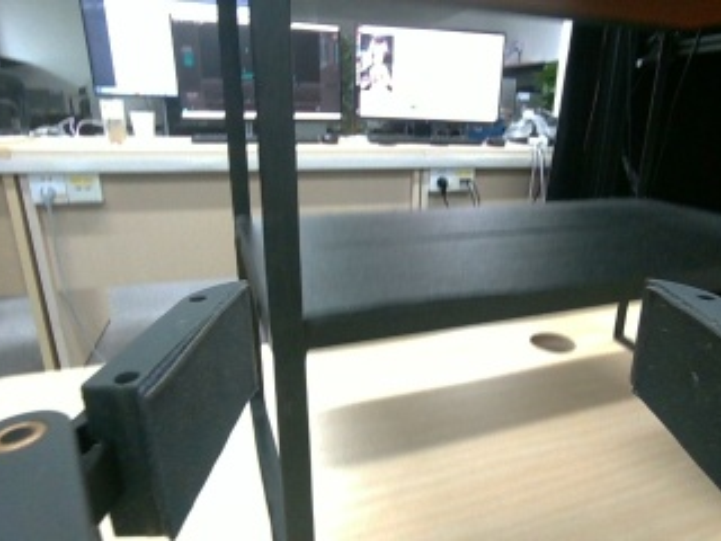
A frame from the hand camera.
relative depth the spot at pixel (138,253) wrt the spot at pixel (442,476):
1.15 metres.
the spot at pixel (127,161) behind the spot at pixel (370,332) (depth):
1.17 metres.
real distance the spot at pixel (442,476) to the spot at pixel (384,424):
0.07 metres.
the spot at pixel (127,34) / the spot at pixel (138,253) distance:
2.66 metres.
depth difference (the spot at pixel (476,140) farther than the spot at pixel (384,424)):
1.39 metres.
